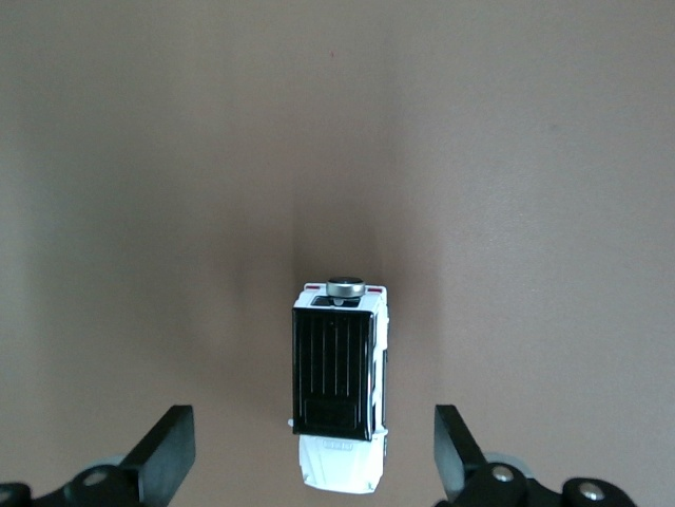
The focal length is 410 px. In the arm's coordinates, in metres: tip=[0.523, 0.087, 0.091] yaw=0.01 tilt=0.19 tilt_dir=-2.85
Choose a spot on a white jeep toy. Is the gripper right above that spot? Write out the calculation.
White jeep toy: at (341, 316)
Going straight down, the gripper lands at: (337, 366)
Offset right in the picture ≈ 0.002 m
Offset up in the picture ≈ 0.027 m
Picture right, in the arm's axes = (cos(yaw), sin(yaw)) = (cos(0.01), sin(0.01)) = (1.000, 0.010)
Picture up, in the arm's axes = (-sin(yaw), cos(yaw)) = (-0.010, 1.000)
Move = offset right · picture right + offset up · picture up = 0.002 · (1.000, 0.010) + 0.027 · (-0.010, 1.000) = (0.002, 0.027) m
Target = tip + move = (0.523, 0.087) + (0.002, 0.027) = (0.525, 0.114) m
Distance to move = √(0.002² + 0.027²) = 0.027 m
Lined up (within 0.02 m)? 0.027 ≥ 0.02, so no
